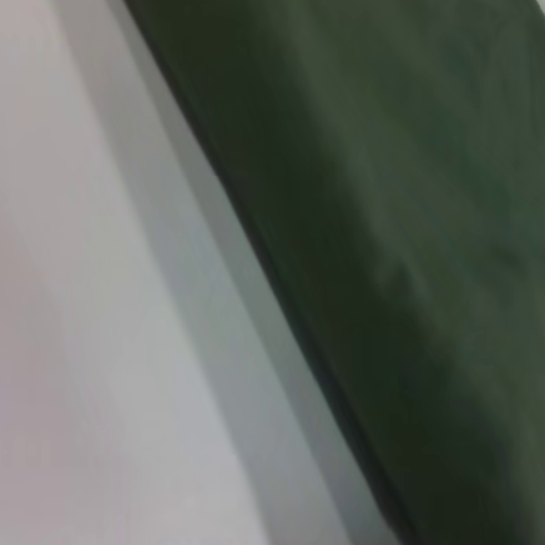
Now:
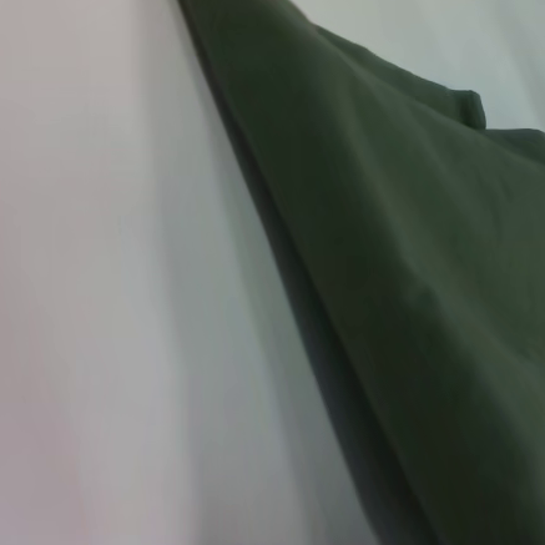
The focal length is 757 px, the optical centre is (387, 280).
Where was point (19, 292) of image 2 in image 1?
out of view
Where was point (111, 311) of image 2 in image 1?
out of view
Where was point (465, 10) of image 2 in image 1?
out of view
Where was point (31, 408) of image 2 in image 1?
out of view
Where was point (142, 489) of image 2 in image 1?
out of view
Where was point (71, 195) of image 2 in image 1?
out of view
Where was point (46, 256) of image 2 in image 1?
out of view
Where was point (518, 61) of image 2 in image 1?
out of view
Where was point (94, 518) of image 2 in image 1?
out of view
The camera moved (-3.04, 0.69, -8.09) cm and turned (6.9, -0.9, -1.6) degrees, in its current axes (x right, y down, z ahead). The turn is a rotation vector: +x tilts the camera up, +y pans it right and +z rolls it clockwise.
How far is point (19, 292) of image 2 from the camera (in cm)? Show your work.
Match in image 1: out of view, so can't triangulate
Estimated depth ≈ 16.3 cm
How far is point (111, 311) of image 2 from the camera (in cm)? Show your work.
Match in image 1: out of view, so can't triangulate
Estimated depth ≈ 18.1 cm
